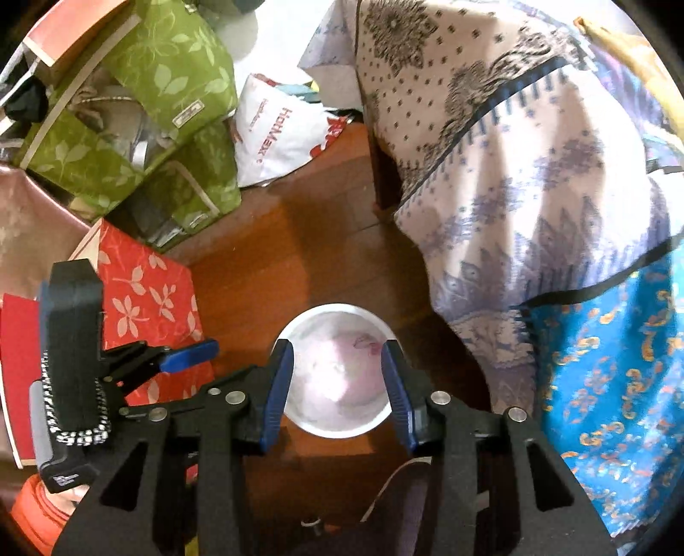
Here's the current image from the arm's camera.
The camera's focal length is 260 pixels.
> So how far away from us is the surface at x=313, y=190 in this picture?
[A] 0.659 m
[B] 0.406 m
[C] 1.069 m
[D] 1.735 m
[A] 0.659 m
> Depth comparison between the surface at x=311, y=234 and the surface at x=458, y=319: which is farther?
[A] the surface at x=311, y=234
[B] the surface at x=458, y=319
[A] the surface at x=311, y=234
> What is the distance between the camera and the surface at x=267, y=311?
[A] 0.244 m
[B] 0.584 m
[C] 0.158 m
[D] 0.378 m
[B] 0.584 m
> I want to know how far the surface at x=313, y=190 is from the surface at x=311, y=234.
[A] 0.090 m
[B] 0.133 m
[B] 0.133 m
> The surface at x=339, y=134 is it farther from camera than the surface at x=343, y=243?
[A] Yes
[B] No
[A] Yes
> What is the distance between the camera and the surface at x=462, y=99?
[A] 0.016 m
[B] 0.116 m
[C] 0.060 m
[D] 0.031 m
[B] 0.116 m
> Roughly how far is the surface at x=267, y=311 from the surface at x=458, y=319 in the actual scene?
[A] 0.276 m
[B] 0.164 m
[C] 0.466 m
[C] 0.466 m
